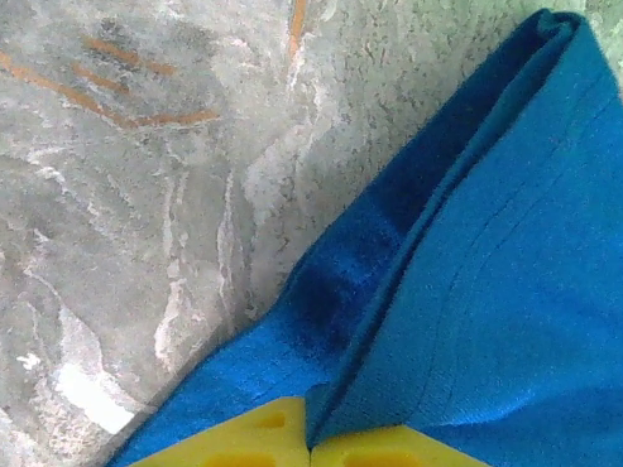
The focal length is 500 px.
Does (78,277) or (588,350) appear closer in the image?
(78,277)

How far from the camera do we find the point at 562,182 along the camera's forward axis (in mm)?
136

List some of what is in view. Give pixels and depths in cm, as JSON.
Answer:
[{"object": "royal-blue t-shirt", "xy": [523, 251], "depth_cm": 13.7}]

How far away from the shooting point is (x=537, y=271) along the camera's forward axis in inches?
5.57

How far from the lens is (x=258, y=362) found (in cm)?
12.7

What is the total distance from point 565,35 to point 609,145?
3.5 cm

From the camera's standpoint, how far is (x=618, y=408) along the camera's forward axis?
0.584 feet

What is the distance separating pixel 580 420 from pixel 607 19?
13.0cm

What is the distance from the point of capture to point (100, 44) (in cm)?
9.9

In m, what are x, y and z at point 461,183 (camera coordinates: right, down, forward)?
(0.035, -0.012, 0.117)

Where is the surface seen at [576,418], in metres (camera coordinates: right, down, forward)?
(0.092, 0.064, 0.172)

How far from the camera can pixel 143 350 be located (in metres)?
0.120

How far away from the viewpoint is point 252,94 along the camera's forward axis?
111 millimetres

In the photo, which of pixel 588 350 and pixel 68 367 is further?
pixel 588 350

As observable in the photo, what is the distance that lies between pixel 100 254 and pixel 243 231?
33 mm

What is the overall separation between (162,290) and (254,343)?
0.027 meters

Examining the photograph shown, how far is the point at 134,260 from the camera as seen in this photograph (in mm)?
113

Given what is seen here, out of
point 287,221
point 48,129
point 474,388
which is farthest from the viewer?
point 474,388
